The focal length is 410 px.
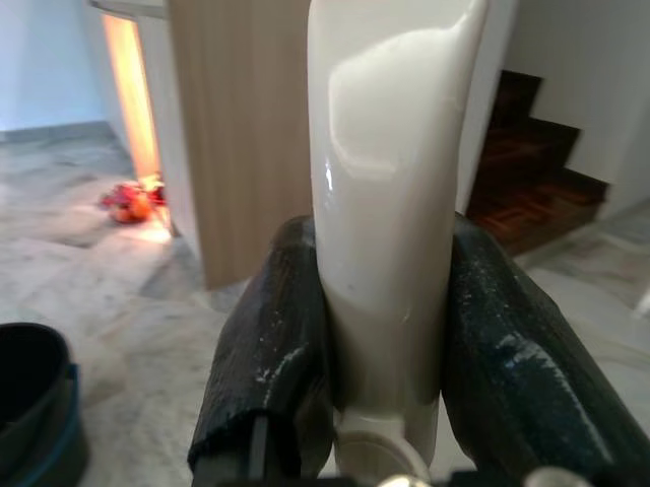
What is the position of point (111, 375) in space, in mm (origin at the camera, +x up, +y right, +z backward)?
(-343, -531, -1017)

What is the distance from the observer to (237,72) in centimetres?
101.3

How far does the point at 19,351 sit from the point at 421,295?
1037mm

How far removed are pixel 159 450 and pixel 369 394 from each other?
99.3cm

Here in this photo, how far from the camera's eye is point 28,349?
2.762 ft

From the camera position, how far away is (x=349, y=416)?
0.218 feet

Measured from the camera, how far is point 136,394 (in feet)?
3.206

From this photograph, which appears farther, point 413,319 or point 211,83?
point 211,83

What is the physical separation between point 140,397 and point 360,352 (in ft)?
3.524

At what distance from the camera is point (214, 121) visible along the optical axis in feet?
3.429

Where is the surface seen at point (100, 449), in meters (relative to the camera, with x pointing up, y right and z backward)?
(-0.457, -0.484, -0.882)

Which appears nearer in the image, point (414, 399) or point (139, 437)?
point (414, 399)

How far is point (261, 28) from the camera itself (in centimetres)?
99.0

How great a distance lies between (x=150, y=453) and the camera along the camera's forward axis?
34.55 inches

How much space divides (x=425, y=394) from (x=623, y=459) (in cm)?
3.0

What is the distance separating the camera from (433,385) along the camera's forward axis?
6.7 cm

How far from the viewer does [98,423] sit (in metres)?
0.921

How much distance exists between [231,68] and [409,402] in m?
1.061

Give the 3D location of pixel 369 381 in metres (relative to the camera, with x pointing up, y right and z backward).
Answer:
(-0.023, 0.007, -0.065)

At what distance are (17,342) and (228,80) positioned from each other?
2.415 feet

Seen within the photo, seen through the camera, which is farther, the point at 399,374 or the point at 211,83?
the point at 211,83
